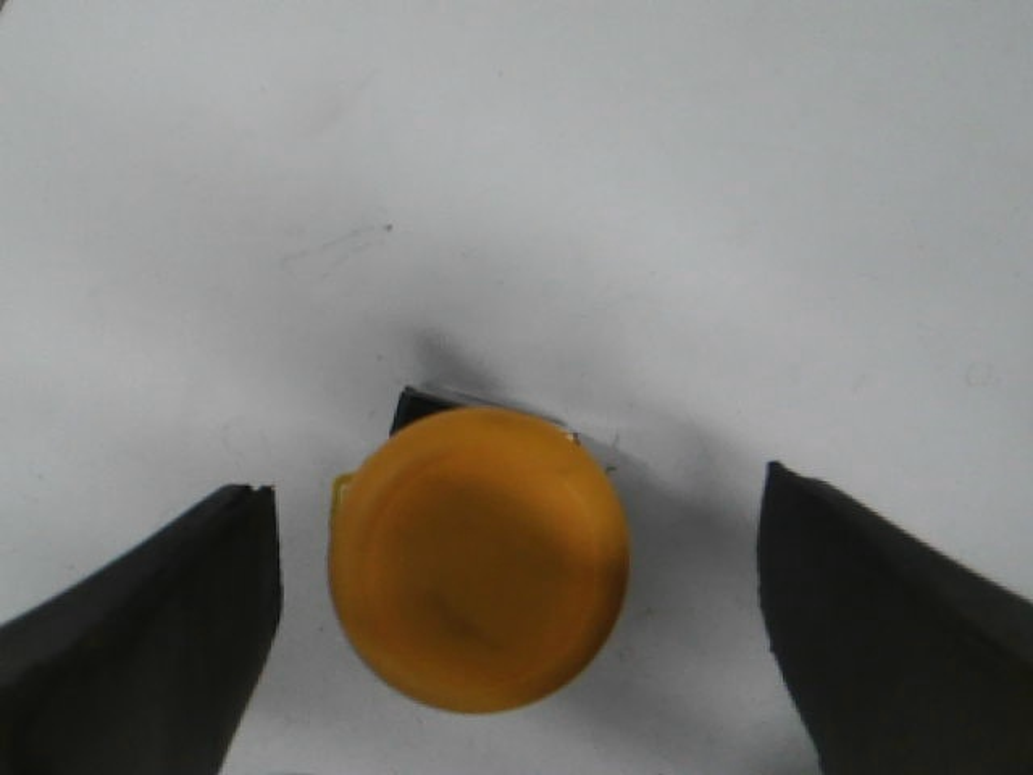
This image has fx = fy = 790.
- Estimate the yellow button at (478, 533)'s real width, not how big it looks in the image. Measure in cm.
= 3.8
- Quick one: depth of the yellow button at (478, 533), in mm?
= 99
